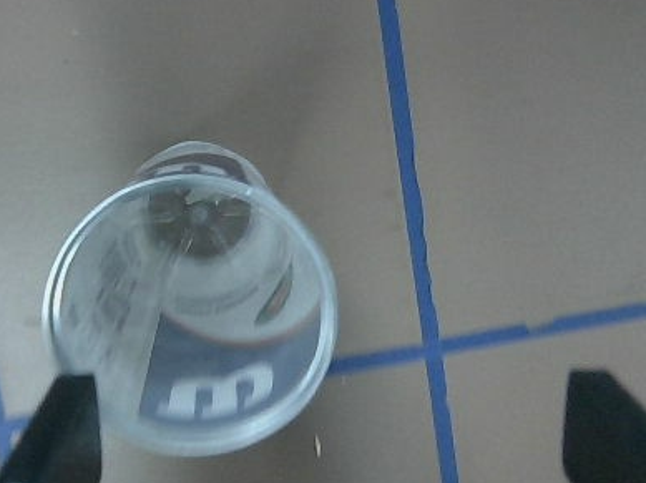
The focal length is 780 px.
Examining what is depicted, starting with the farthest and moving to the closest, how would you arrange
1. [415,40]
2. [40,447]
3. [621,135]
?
[621,135] → [415,40] → [40,447]

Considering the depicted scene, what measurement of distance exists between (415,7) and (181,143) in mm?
140

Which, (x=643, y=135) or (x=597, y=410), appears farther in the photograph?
(x=643, y=135)

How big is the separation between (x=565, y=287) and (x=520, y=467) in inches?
4.18

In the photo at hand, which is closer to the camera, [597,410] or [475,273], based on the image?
[597,410]

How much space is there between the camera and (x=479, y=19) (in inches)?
16.00

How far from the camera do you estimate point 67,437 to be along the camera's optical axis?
123 millimetres

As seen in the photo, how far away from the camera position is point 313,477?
438 mm

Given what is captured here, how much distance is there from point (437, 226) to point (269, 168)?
96 millimetres

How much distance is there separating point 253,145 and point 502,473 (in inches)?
9.24

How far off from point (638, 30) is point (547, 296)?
0.151 meters

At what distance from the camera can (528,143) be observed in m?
0.423

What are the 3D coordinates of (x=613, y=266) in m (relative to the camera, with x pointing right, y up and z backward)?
(0.161, -0.013, -0.444)

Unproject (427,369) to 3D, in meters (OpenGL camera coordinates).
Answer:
(0.057, -0.070, -0.437)

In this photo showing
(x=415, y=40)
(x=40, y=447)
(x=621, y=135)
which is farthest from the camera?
(x=621, y=135)

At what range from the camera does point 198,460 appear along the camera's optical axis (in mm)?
426

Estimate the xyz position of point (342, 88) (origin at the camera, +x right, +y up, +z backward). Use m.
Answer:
(0.010, 0.079, -0.401)

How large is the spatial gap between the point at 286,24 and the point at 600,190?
0.194m

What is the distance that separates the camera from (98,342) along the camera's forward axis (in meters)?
0.229

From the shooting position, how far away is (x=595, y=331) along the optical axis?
0.449m

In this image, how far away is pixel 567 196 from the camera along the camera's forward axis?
0.432 m

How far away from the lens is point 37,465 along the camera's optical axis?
111mm

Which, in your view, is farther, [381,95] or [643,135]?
[643,135]
